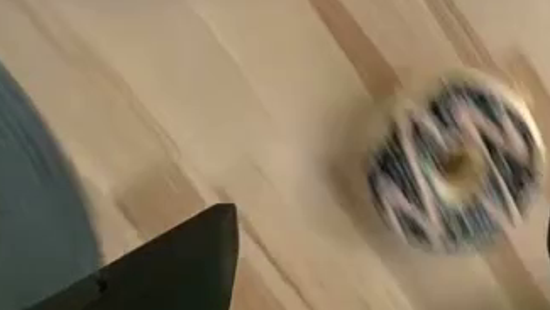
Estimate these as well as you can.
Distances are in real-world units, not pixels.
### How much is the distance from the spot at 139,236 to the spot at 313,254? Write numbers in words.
nine centimetres

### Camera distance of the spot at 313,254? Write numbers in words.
twenty-eight centimetres

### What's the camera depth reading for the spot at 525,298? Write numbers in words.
twenty-eight centimetres

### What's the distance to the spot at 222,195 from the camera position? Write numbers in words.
twenty-seven centimetres

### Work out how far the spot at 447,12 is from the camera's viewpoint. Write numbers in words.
twenty-four centimetres

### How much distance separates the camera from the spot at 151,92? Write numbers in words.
twenty-six centimetres

